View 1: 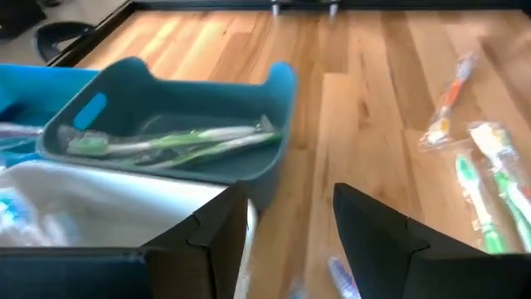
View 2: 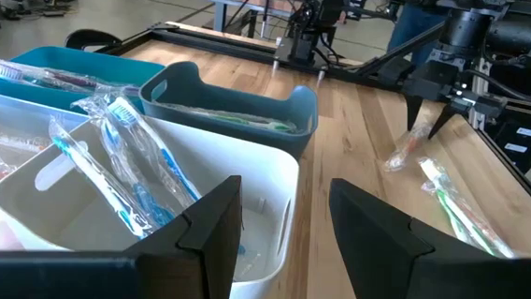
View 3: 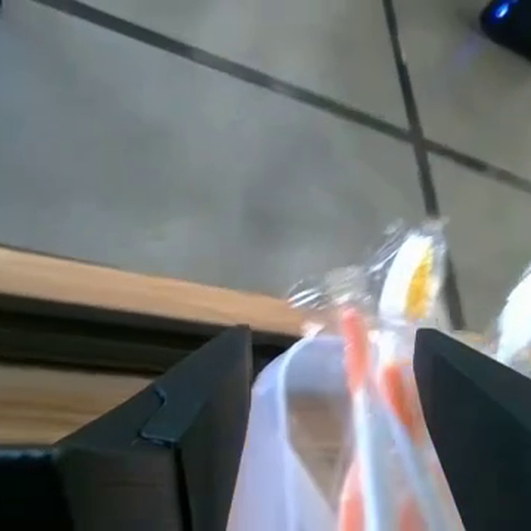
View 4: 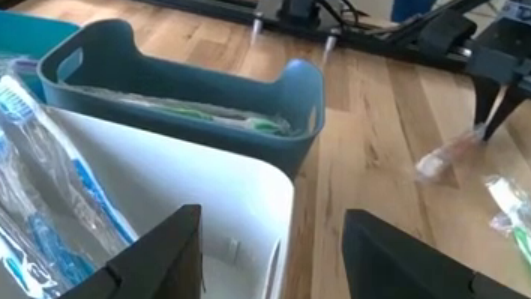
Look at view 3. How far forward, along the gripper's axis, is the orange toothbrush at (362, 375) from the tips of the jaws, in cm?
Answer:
Roughly 2.0 centimetres.
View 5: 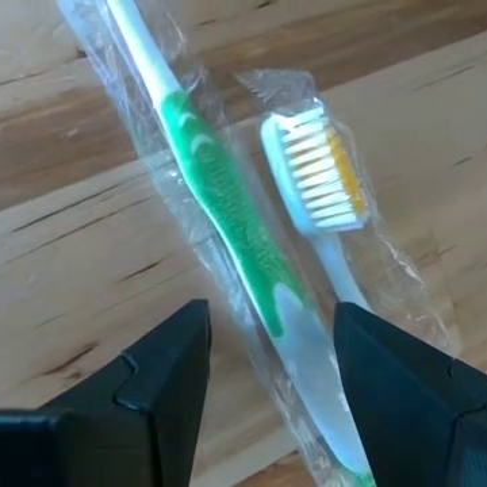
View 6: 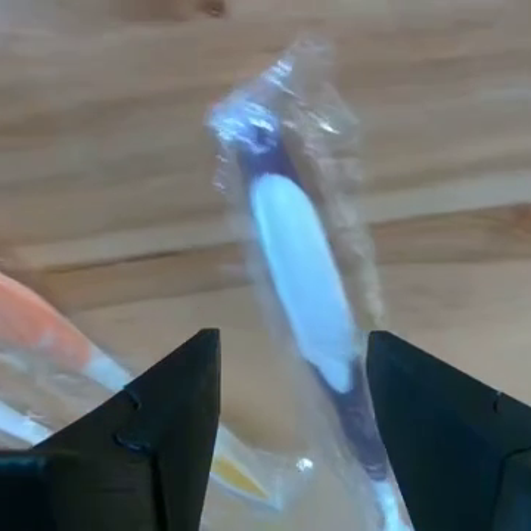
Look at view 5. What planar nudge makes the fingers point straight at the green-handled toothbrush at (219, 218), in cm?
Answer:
Correction is 1.2 centimetres left and 2.7 centimetres up.
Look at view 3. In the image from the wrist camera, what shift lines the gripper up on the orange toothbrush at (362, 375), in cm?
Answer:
Translate 1.1 centimetres right and 1.9 centimetres down.
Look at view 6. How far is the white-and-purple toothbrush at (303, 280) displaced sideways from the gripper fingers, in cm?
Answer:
Estimate: 0.3 centimetres right.
